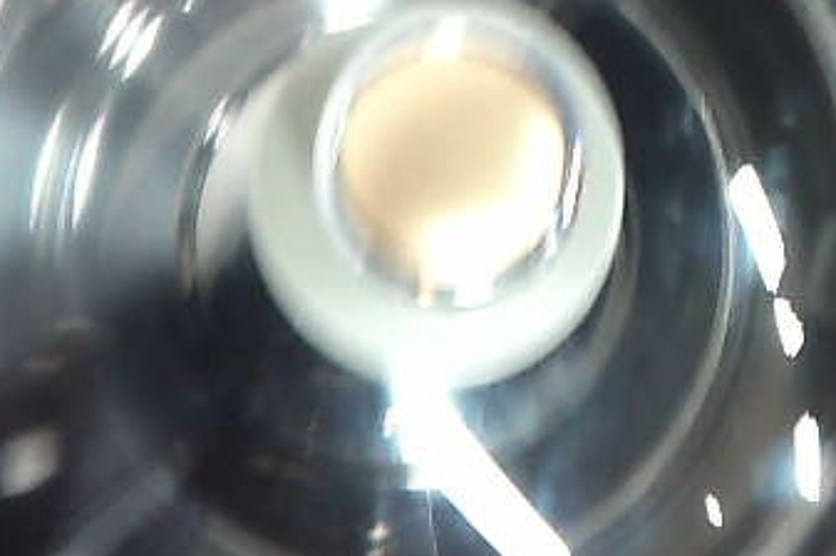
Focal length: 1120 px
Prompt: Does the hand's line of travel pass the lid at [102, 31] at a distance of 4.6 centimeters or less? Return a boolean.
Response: false

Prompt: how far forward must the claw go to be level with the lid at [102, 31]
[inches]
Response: roughly 6 inches

